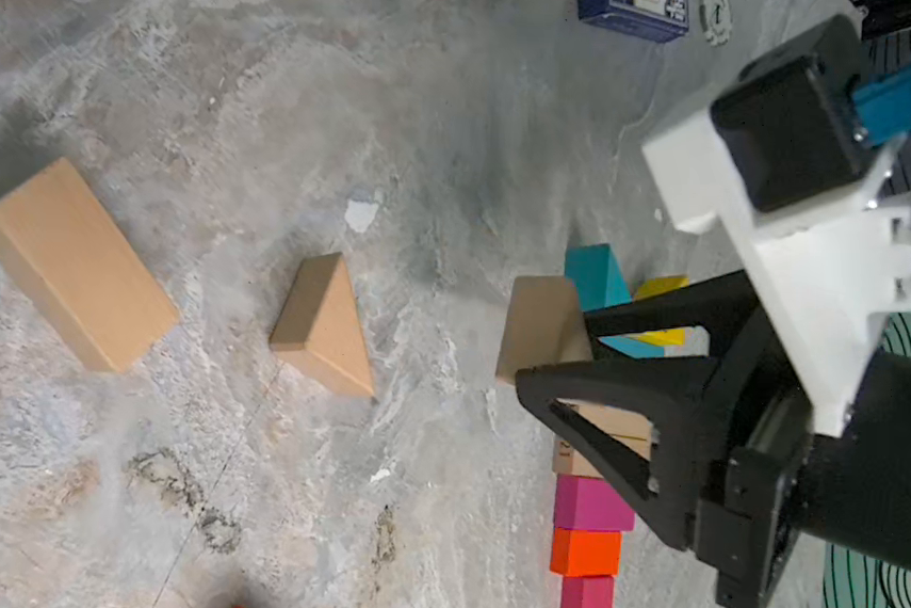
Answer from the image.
### If the pink cube at (585, 591) slides right in the image, does the sideways gap between it and the wooden block at (52, 236) get smaller?
no

### After a pan to centre the wooden block at (52, 236) that goes twice as far as needed, on which side of centre does the wooden block at (52, 236) end up, left or right?
right

### Which has less clearance from the photo's bottom edge, the wooden block at (52, 236) or the pink cube at (585, 591)?
the pink cube

### Which would a lidar pulse from the camera bounce back from sooner: the pink cube at (585, 591) or the wooden block at (52, 236)?
the wooden block

